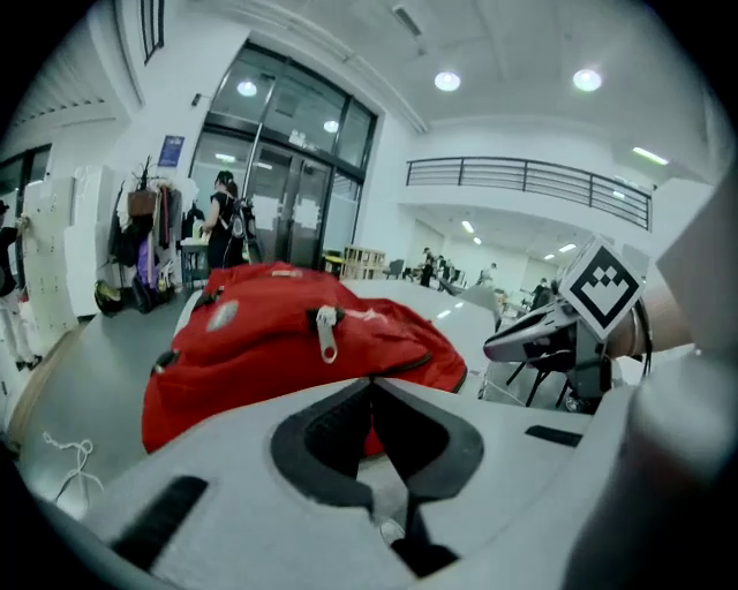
### Depth to the backpack @ (290, 335), please. Answer in m. Leave out the unit.
0.11

### Depth to the point at (271, 206), please. Answer in m. Leave out the unit.
2.62

### Depth to the point at (507, 179), please. Answer in m. Leave out the unit.
2.79

### Depth to the point at (399, 305), please. Answer in m. Leave out the unit.
0.46

### Depth to the point at (349, 161), please. Answer in m. Leave out the unit.
3.40

### Depth to the point at (385, 295), please. Answer in m. Leave out the unit.
0.72

### Which object has the greater depth, the point at (529, 252) or the point at (311, 203)?
point at (529, 252)

